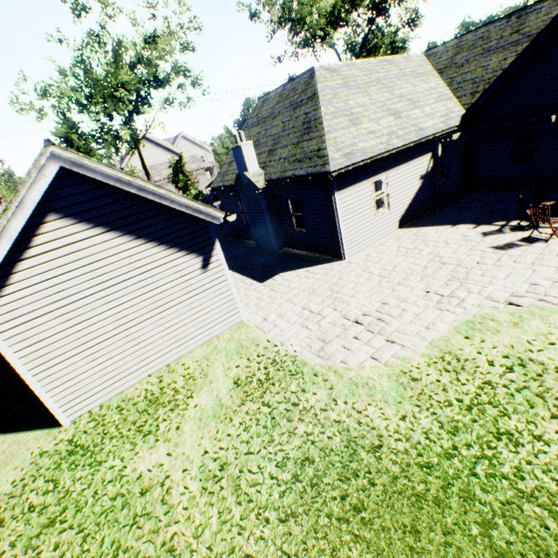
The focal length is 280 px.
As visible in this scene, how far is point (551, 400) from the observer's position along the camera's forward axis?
442 cm

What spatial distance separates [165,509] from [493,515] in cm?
456

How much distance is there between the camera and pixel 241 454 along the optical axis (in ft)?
16.1

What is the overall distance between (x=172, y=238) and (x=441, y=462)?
7091mm

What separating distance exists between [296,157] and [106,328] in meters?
9.31

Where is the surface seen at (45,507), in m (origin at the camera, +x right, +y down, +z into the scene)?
(-4.14, 4.06, 4.95)

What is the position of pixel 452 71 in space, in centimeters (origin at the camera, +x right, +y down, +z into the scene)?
(1007, -1210, 1623)

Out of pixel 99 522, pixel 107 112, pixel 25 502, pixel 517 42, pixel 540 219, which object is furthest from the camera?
pixel 107 112

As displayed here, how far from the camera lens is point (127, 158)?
45.2 metres

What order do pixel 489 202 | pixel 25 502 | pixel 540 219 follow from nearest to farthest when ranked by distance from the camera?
pixel 25 502, pixel 540 219, pixel 489 202

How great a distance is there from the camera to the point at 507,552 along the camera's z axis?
305 centimetres

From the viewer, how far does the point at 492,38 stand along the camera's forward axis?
15148 mm

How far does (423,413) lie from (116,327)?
694 centimetres

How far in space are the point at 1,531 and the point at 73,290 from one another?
4317 millimetres

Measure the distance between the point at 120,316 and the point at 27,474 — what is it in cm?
354

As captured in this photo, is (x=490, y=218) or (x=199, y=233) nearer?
(x=199, y=233)

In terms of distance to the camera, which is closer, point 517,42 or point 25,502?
point 25,502

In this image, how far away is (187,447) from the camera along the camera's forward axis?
534 cm

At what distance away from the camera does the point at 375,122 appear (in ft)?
39.5

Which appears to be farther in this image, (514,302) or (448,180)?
(448,180)

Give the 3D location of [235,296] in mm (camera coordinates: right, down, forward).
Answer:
(-1340, 555, 8664)

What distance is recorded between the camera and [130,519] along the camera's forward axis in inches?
173

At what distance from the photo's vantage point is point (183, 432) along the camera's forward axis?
567 centimetres
